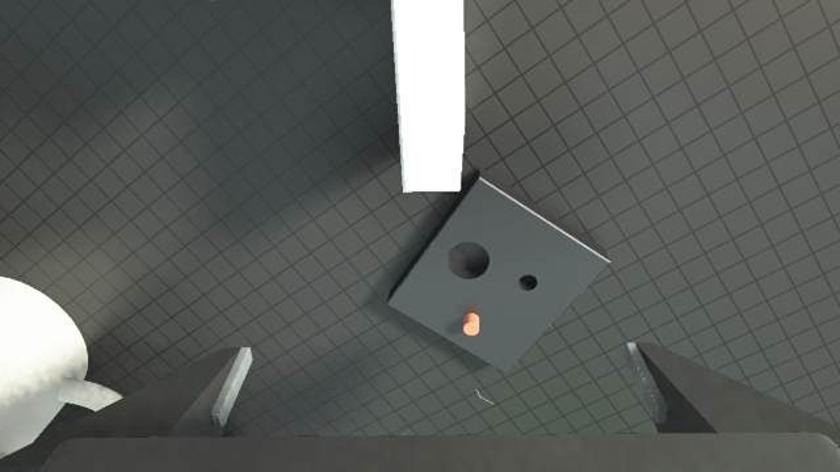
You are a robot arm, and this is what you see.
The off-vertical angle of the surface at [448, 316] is 90°.
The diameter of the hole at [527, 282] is 0.7 centimeters.
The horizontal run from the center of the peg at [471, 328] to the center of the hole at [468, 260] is 2.5 centimeters.
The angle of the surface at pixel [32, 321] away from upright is 4°.
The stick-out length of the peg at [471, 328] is 0.6 centimeters.
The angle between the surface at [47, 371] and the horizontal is 87°.
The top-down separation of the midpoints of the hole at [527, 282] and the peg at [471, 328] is 2.6 centimeters.
